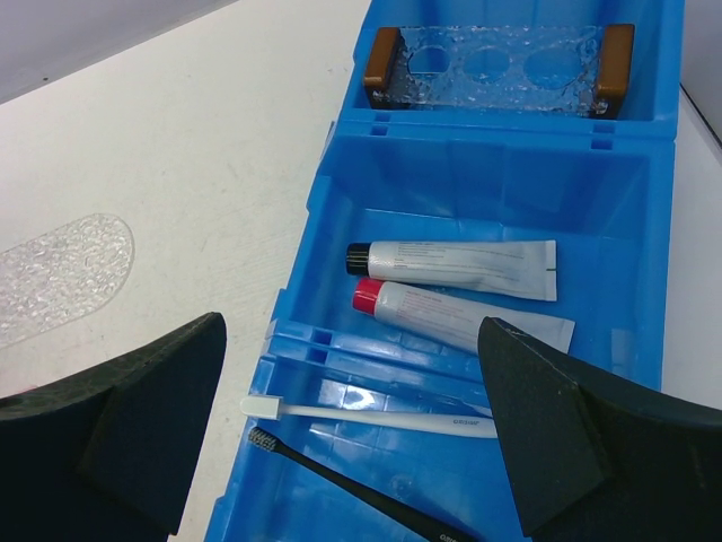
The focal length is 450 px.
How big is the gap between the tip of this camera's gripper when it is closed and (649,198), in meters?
0.190

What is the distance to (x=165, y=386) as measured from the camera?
4.01 inches

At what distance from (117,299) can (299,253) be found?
0.728 ft

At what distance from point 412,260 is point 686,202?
0.708ft

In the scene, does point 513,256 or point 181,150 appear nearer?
point 513,256

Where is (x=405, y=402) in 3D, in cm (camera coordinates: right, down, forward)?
(3.5, 9.9, 33.2)

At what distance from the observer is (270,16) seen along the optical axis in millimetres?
525

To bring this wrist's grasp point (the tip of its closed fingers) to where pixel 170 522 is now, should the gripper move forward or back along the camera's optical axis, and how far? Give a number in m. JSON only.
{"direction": "back", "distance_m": 0.043}

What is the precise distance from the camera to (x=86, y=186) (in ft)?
1.673

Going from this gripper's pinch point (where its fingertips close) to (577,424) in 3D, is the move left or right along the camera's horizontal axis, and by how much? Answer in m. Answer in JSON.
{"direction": "right", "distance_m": 0.044}

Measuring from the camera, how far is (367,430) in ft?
1.109

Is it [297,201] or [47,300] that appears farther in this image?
[47,300]

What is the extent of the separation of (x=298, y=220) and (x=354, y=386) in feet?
0.541

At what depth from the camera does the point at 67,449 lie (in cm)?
6.8

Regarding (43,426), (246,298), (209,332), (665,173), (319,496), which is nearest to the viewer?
(43,426)

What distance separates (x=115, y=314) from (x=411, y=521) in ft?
1.105

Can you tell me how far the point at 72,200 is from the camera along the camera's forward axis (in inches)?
20.03

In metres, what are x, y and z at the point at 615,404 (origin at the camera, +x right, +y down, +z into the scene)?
(0.043, 0.022, 0.073)

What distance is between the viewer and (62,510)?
0.069 meters

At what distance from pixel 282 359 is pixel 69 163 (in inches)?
17.24

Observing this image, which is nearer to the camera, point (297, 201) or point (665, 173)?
point (665, 173)

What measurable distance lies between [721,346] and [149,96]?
2.007 ft

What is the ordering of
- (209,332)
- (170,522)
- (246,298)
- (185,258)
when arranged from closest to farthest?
(170,522) → (209,332) → (246,298) → (185,258)

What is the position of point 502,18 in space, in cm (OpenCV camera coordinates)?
(11.4, -19.9, 34.9)

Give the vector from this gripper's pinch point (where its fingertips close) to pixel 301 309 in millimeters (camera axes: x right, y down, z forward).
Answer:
(-41, 12, 193)

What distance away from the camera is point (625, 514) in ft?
0.230

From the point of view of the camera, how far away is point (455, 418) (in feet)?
1.012
